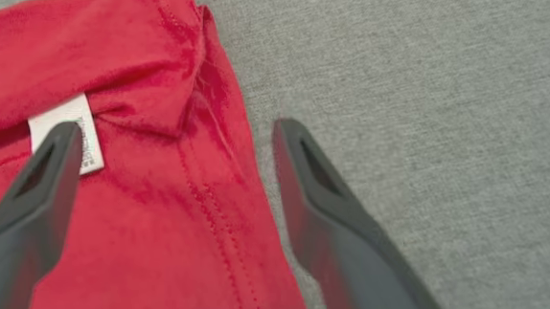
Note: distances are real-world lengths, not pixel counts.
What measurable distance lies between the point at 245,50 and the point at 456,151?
0.280ft

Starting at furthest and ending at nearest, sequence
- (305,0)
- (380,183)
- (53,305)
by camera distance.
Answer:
(305,0) > (380,183) > (53,305)

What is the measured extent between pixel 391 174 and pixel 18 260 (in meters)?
0.125

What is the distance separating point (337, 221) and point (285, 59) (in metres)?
0.122

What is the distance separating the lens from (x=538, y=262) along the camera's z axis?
15.3 centimetres

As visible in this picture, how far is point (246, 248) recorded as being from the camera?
147mm

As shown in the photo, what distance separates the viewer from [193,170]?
0.519ft

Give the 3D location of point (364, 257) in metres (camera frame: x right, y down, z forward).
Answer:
(0.013, 0.015, 0.079)

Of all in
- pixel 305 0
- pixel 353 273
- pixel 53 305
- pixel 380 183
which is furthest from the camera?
pixel 305 0

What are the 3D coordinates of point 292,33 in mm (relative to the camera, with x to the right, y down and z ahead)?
(8, -51, 203)

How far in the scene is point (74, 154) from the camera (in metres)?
0.091

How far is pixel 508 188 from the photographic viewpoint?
0.164 meters

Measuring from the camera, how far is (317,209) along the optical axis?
86 millimetres

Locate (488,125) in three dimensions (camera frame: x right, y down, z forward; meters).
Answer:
(0.068, -0.010, 0.176)

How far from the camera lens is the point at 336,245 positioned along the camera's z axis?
0.267 ft

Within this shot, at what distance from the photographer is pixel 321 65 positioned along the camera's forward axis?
19.3cm

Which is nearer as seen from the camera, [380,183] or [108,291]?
[108,291]

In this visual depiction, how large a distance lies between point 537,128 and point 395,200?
0.175ft

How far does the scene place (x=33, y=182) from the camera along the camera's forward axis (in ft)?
0.269

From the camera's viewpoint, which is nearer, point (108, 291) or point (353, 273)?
point (353, 273)

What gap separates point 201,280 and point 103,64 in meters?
0.089

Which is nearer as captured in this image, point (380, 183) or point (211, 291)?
point (211, 291)
